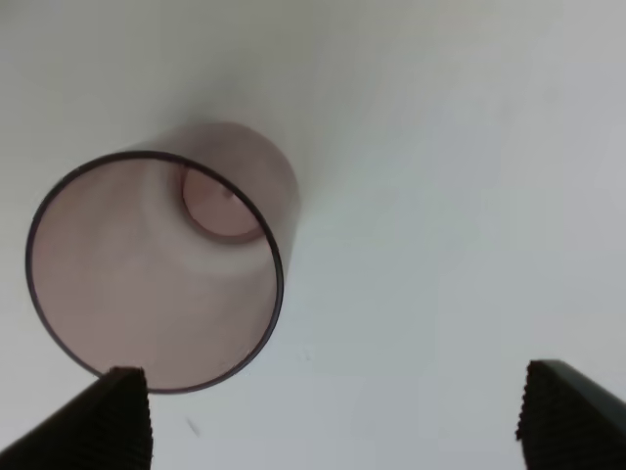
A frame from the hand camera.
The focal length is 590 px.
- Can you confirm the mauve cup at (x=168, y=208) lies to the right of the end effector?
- No
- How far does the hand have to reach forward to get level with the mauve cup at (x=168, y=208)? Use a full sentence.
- The remaining forward travel before the fingers are even with the mauve cup at (x=168, y=208) is 5.9in.
